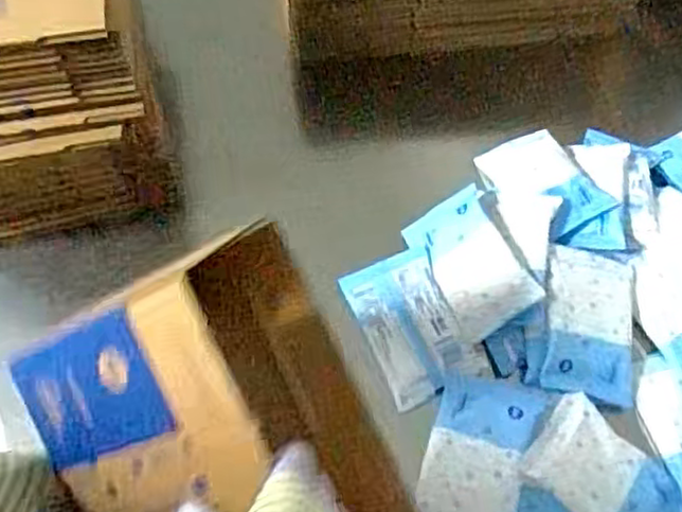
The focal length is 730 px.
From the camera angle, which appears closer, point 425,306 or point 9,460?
point 9,460

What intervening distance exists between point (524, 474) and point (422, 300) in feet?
0.57

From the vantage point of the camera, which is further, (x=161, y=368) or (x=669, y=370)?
(x=669, y=370)

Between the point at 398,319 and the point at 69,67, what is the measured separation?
0.36m

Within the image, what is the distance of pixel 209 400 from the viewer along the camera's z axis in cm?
40.4

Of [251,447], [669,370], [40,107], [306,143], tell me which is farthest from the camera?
[306,143]

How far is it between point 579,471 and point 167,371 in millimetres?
378

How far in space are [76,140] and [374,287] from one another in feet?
0.99

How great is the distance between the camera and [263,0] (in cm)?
92.2

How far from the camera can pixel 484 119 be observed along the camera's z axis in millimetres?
981

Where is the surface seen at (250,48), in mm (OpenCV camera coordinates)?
(-117, -273, 939)

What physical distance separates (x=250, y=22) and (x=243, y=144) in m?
0.17

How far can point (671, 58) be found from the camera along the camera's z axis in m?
1.05

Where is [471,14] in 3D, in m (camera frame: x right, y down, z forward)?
(0.156, -0.288, 0.831)

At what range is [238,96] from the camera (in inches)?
37.92

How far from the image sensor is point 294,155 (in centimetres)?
104.0

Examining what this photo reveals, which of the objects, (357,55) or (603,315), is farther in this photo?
(357,55)

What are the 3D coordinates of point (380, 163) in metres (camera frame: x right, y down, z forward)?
(0.059, -0.135, 1.044)

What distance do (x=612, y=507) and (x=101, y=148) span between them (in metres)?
0.53

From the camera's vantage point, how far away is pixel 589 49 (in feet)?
2.91

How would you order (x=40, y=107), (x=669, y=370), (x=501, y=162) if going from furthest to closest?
(x=501, y=162) > (x=669, y=370) > (x=40, y=107)

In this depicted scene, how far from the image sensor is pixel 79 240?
0.78 m

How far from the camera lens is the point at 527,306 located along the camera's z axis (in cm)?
67.1
